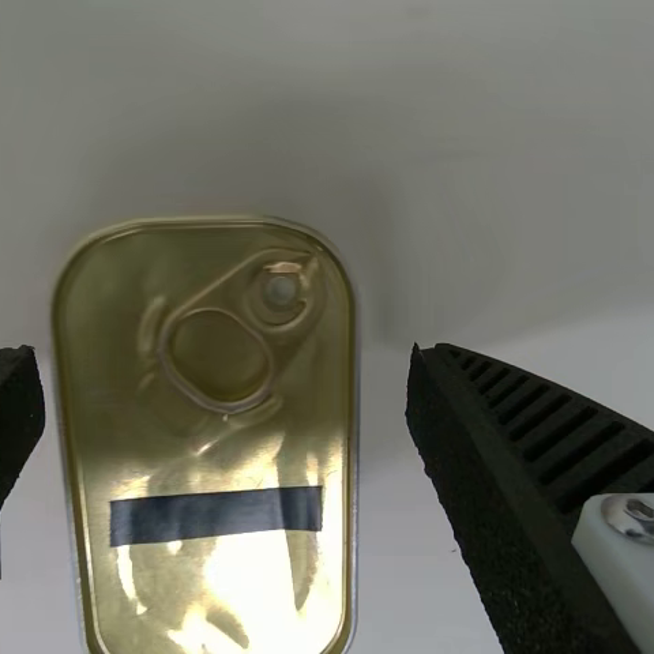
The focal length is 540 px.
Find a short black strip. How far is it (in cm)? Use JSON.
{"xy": [164, 518], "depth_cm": 12.7}
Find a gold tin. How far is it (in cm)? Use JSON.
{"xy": [206, 333], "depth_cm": 12.4}
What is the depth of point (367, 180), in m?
0.142
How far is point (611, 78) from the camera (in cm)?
14.0
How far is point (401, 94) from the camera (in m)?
0.138
